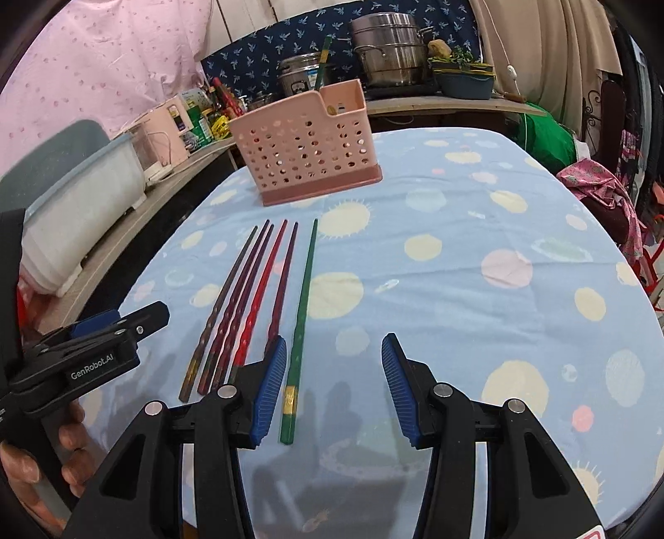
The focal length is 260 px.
[request] Between pixel (440, 256) and pixel (551, 308), which is nearer the lens?
[reply] Depth-wise, of pixel (551, 308) and pixel (440, 256), the nearer is pixel (551, 308).
[request] which of the green chopstick at (303, 315) and pixel (319, 126) does the camera see from farther away
[reply] Given the green chopstick at (303, 315) and pixel (319, 126), the farther one from the lens is pixel (319, 126).
[request] please estimate depth for pixel (146, 140)
[reply] Pixel (146, 140) is at a depth of 57.7 cm.
[request] quick check: pixel (479, 335) or pixel (355, 201) closer to cam?
[reply] From the camera's viewpoint, the closer of pixel (479, 335) and pixel (355, 201) is pixel (479, 335).
[request] What's the camera's distance to pixel (537, 263)?
[reply] The depth of pixel (537, 263) is 17.4 cm.
[request] Determine the distance from the green chopstick at (303, 315) to pixel (537, 263).
[reply] The segment joining the green chopstick at (303, 315) and pixel (537, 263) has a length of 21.2 cm.
